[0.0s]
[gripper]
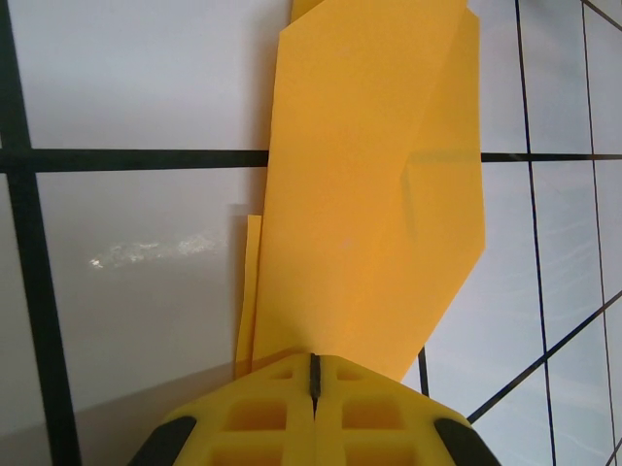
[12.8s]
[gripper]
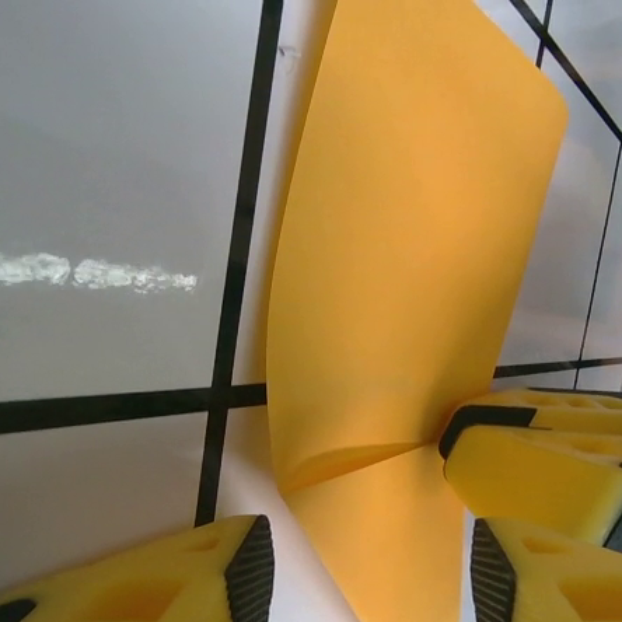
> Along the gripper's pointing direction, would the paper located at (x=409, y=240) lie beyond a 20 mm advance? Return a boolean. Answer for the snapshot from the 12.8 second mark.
True
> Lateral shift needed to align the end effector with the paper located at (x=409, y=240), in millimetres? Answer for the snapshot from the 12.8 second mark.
Right: 8 mm
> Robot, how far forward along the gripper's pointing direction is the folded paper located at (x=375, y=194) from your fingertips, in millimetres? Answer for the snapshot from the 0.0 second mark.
37 mm
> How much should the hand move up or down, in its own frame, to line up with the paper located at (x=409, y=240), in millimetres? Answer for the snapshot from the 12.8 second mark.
Up: 38 mm
